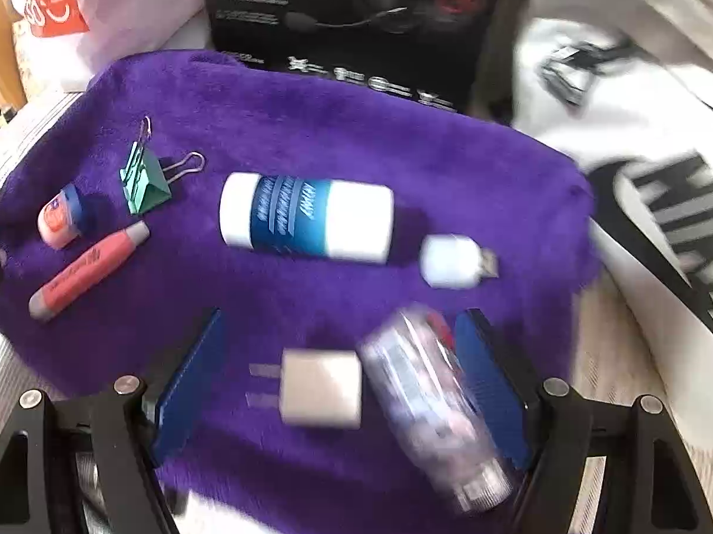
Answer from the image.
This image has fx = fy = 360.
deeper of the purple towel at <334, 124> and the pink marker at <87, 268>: the purple towel
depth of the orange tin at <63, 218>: 6.6 in
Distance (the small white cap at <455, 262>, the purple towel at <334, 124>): 4.3 in
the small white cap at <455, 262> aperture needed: 1.0 in
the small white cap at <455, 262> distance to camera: 6.2 in
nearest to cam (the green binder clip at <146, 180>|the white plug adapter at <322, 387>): the white plug adapter
